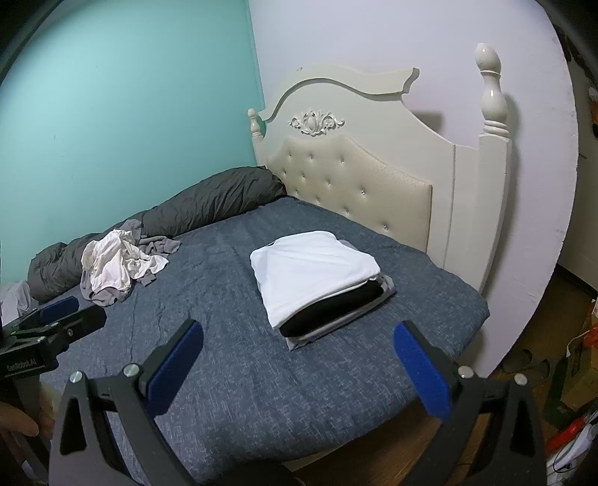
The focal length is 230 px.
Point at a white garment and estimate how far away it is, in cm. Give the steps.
Position in the image: (302, 268)
Edge pixels: (260, 292), (348, 246)
Apparent span = √((348 − 260)² + (292 − 246)²) = 99 px
Real span ≈ 21.3 cm
Depth = focal length × real span / apparent span = 230 × 21.3 / 99 = 49.5 cm
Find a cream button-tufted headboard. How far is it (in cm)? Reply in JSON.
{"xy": [331, 172], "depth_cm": 77.7}
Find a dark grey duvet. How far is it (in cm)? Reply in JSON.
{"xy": [252, 399], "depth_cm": 34.1}
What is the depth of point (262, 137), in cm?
127.5
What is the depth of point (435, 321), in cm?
38.5
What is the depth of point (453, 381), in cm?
6.1
